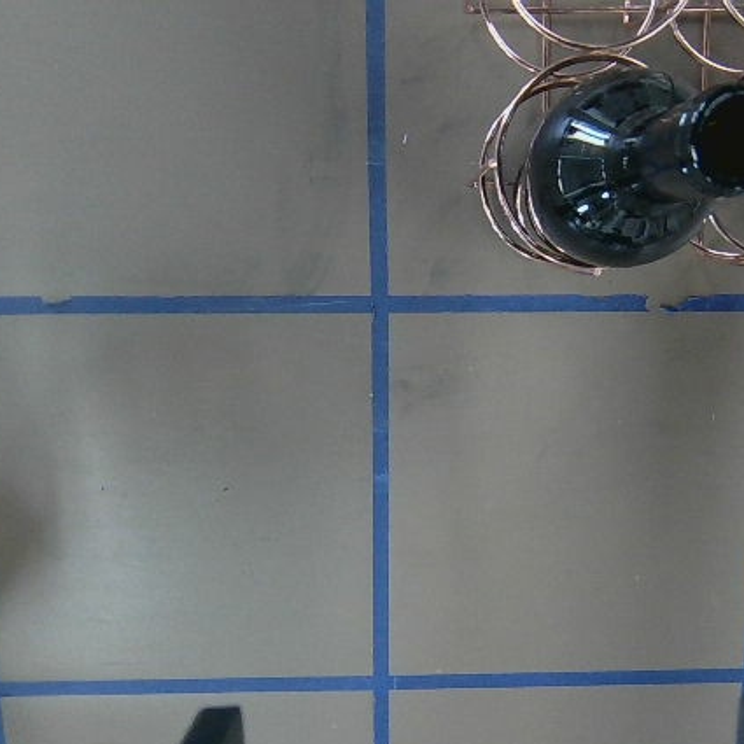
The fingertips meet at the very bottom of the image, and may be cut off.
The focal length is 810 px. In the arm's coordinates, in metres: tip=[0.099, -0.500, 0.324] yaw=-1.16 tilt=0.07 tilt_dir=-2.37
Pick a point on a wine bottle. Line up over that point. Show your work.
Wine bottle: at (634, 156)
Spot straight below the gripper: (433, 431)
Offset right in the picture ≈ 0.057 m
Offset up in the picture ≈ 0.124 m
Picture right, in the arm's axes = (cos(yaw), sin(yaw)) = (cos(-1.16), sin(-1.16)) = (0.399, -0.917)
Picture up, in the arm's axes = (-sin(yaw), cos(yaw)) = (0.917, 0.399)
Move = offset right × picture right + offset up × picture up = 0.057 × (0.399, -0.917) + 0.124 × (0.917, 0.399) = (0.136, -0.003) m
Goal = tip + move = (0.099, -0.500) + (0.136, -0.003) = (0.235, -0.503) m
Length of the move = √(0.136² + (-0.003)²) = 0.136 m
Lined up before the move (within 0.02 m)? 0.136 ≥ 0.02, so no
